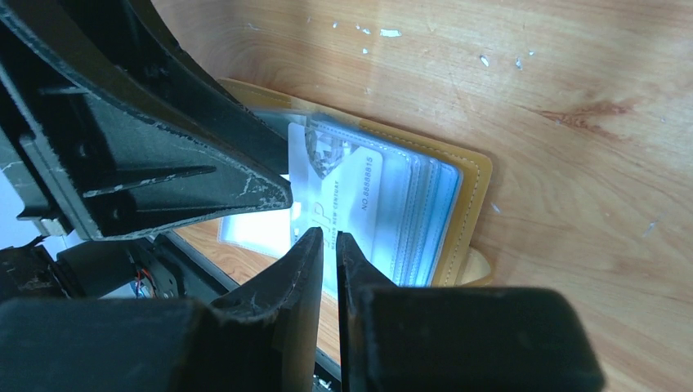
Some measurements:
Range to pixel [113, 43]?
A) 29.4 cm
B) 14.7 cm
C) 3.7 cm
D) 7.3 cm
B

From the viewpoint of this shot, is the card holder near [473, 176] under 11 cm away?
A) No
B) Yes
A

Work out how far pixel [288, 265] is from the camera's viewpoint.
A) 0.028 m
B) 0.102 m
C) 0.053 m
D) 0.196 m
B

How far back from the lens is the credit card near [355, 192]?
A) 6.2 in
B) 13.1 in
A

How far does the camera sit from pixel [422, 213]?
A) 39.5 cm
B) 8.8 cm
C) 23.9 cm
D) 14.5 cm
D

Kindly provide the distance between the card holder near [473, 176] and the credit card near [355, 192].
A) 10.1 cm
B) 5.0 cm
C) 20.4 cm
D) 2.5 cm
B

